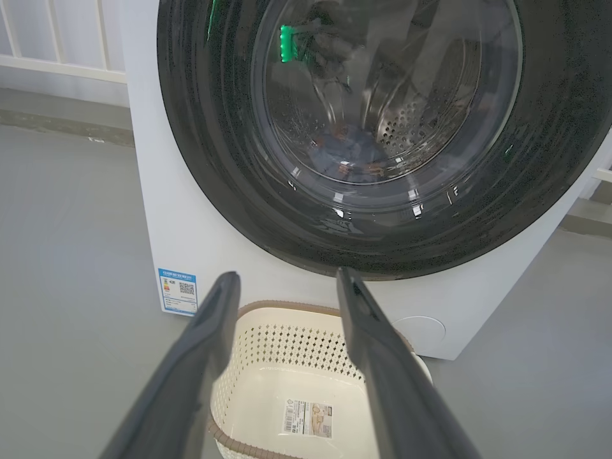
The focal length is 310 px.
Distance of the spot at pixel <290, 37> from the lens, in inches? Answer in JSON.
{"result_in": 13.0}
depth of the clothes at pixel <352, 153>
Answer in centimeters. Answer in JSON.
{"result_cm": 41.2}
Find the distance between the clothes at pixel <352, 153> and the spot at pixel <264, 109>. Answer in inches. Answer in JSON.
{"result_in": 5.0}
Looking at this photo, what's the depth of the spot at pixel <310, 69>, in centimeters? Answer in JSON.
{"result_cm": 35.8}
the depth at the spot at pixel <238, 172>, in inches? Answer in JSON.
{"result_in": 14.8}
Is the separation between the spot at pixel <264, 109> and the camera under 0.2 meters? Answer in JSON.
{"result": false}
